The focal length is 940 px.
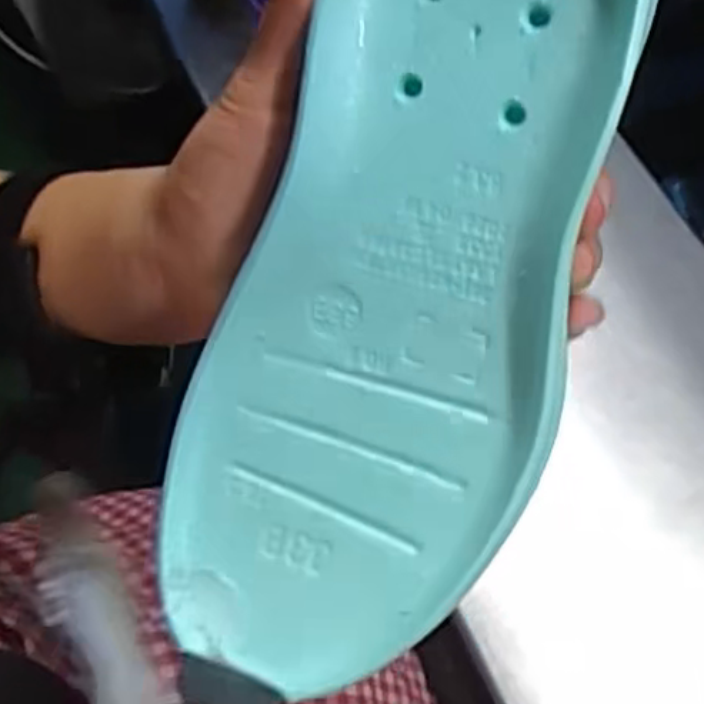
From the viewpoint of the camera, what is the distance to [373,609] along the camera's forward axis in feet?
0.824

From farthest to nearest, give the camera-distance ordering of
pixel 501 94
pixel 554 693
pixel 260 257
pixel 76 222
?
1. pixel 554 693
2. pixel 76 222
3. pixel 260 257
4. pixel 501 94

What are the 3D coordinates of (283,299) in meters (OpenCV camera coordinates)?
(-0.017, -0.014, 0.246)

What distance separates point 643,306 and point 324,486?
1.142 ft

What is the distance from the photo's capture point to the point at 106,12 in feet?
4.535

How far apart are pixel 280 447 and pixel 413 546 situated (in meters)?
0.043

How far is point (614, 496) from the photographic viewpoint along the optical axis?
519 millimetres

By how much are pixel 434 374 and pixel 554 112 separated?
0.073 metres

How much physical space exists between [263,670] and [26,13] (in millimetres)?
1338

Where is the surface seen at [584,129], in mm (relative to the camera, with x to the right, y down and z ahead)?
(52, -50, 205)

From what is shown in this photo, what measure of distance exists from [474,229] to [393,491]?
7.2 cm

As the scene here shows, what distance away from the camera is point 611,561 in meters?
0.507

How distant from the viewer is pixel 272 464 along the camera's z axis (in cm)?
25.8

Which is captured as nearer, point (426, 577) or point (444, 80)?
point (444, 80)

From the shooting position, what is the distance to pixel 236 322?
0.821ft

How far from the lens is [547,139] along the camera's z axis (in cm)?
21.2

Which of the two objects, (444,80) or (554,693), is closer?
(444,80)

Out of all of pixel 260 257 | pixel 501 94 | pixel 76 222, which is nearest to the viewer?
pixel 501 94

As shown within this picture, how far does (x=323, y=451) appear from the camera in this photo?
0.837 ft

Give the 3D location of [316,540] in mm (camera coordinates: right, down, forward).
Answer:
(-9, 48, 257)

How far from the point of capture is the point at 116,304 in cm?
29.1

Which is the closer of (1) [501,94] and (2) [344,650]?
(1) [501,94]

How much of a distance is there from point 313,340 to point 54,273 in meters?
0.095
